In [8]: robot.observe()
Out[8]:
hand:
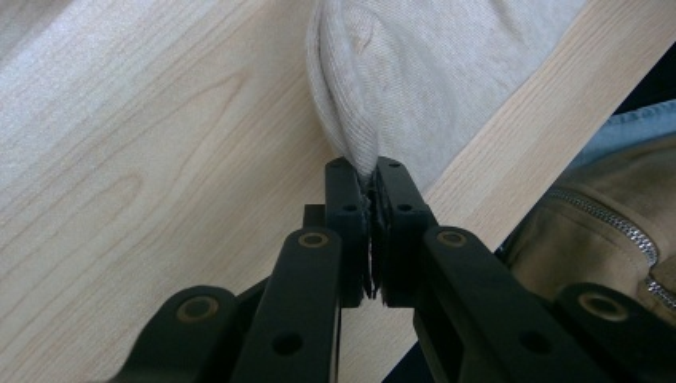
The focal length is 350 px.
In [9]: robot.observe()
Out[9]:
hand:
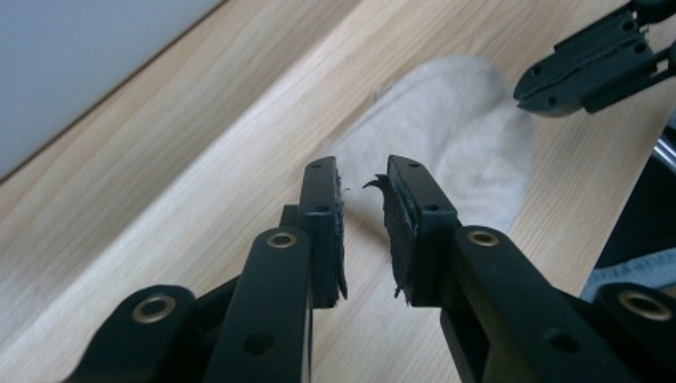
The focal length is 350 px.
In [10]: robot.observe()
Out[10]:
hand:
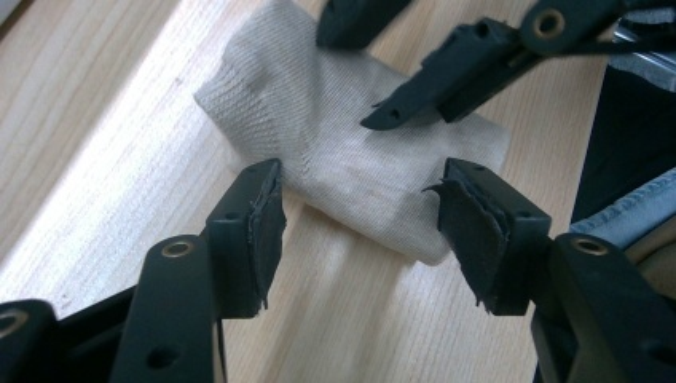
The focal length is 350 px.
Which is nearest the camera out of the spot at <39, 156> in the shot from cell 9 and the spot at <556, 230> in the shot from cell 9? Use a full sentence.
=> The spot at <39, 156> in the shot from cell 9 and the spot at <556, 230> in the shot from cell 9 differ in depth, and the closer of them is the spot at <39, 156> in the shot from cell 9.
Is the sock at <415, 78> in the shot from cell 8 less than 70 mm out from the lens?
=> No.
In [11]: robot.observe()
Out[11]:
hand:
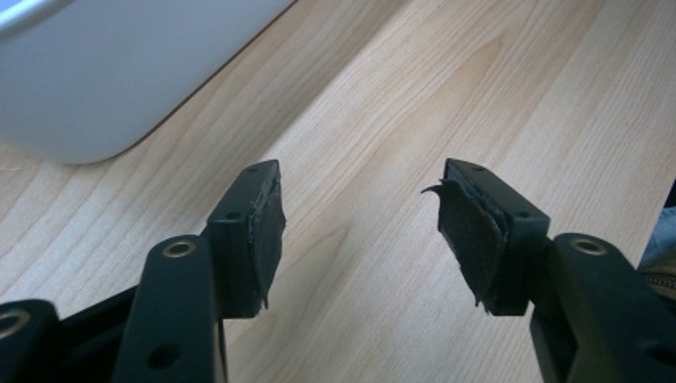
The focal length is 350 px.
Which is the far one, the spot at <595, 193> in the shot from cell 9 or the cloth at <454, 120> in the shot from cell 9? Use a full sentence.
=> Of the spot at <595, 193> in the shot from cell 9 and the cloth at <454, 120> in the shot from cell 9, the one with the larger depth is the spot at <595, 193> in the shot from cell 9.
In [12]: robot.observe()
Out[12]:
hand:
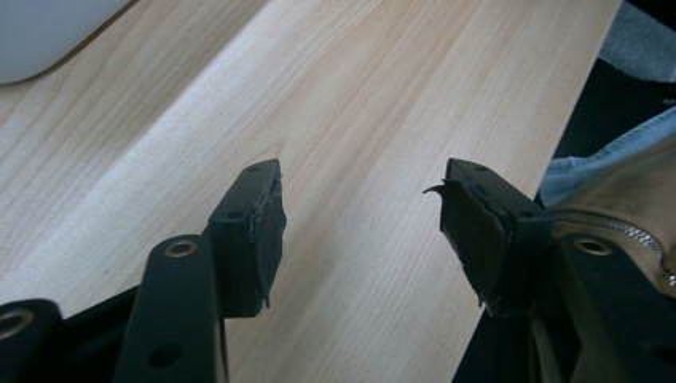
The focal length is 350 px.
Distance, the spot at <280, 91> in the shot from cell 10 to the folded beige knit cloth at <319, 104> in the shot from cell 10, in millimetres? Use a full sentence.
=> The estimated distance from the folded beige knit cloth at <319, 104> in the shot from cell 10 to the spot at <280, 91> in the shot from cell 10 is 12 mm.
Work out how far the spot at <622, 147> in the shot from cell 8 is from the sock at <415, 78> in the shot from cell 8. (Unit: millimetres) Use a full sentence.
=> The spot at <622, 147> in the shot from cell 8 and the sock at <415, 78> in the shot from cell 8 sit about 229 mm from each other.
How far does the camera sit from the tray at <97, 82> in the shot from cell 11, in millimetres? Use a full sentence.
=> The distance between the camera and the tray at <97, 82> in the shot from cell 11 comes out to 115 mm.
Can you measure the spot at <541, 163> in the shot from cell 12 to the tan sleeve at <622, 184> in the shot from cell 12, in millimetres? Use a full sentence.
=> The spot at <541, 163> in the shot from cell 12 and the tan sleeve at <622, 184> in the shot from cell 12 are 112 mm apart.
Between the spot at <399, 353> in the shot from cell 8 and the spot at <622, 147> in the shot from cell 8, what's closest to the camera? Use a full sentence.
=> Looking at the spot at <399, 353> in the shot from cell 8 and the spot at <622, 147> in the shot from cell 8, the camera sits closer to the spot at <399, 353> in the shot from cell 8.
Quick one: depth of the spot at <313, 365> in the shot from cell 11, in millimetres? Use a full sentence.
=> The picture puts the spot at <313, 365> in the shot from cell 11 at a depth of 137 mm.
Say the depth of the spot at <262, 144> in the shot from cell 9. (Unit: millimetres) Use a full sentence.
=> Judging by eye, the spot at <262, 144> in the shot from cell 9 is 152 mm from the camera.
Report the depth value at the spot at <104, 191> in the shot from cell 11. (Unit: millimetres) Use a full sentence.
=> Judging by eye, the spot at <104, 191> in the shot from cell 11 is 145 mm from the camera.
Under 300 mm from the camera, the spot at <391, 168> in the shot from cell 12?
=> Yes.
